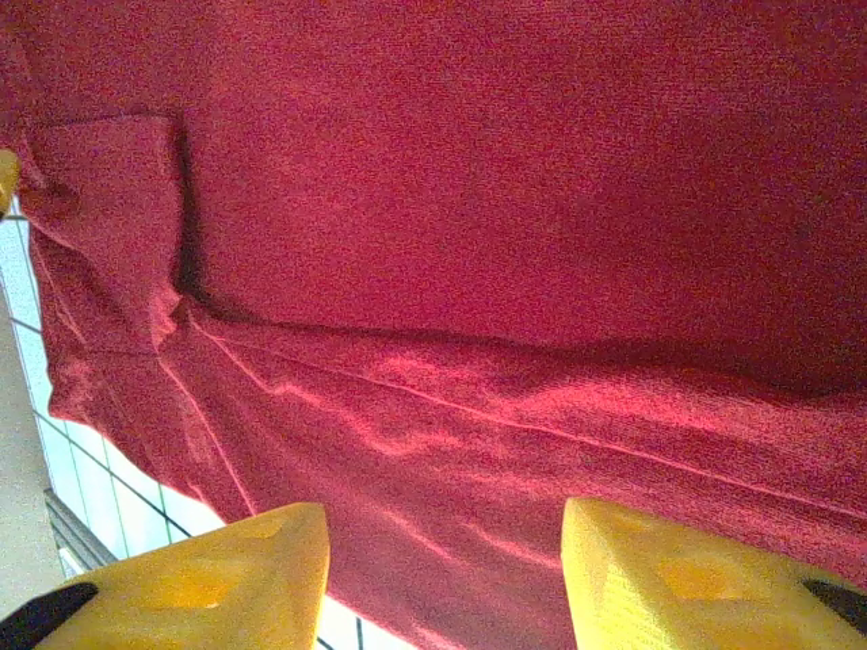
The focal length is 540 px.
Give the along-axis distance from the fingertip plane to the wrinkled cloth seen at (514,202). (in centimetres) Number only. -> 6.5
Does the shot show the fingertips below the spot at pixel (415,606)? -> no
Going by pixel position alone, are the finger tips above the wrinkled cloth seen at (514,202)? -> no
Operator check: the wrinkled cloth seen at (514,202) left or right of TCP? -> right
